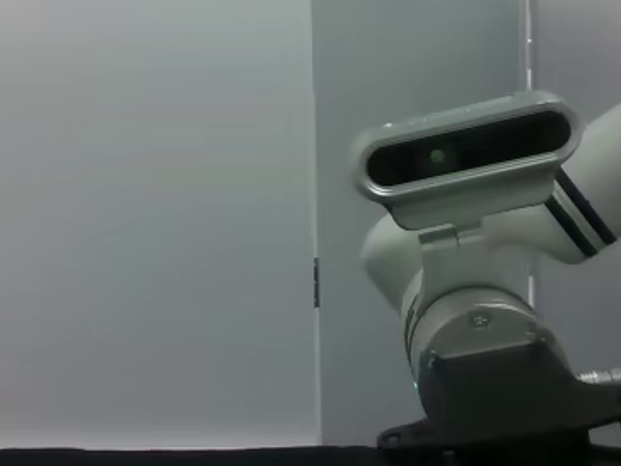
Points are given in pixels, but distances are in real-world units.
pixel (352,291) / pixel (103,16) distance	314 millimetres.
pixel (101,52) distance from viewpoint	846 millimetres.
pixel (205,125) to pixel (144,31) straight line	93 millimetres.
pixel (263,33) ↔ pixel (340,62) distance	70 millimetres.
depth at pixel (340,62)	876 millimetres.
